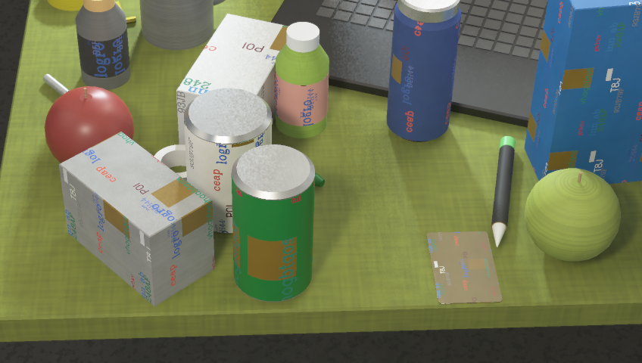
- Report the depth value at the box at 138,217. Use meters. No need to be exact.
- Around 1.1 m.
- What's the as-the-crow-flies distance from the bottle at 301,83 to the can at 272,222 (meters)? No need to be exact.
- Close to 0.2 m.
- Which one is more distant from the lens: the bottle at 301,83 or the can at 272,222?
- That's the bottle.
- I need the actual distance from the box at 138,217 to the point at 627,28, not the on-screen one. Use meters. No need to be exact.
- approx 0.4 m
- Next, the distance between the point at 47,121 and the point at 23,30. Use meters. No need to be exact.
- I get 1.6 m.
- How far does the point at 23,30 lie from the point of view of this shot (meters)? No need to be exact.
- Somewhere near 2.7 m.
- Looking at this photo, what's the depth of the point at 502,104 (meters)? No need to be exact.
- 1.3 m.
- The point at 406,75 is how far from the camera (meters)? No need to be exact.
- Around 1.2 m.
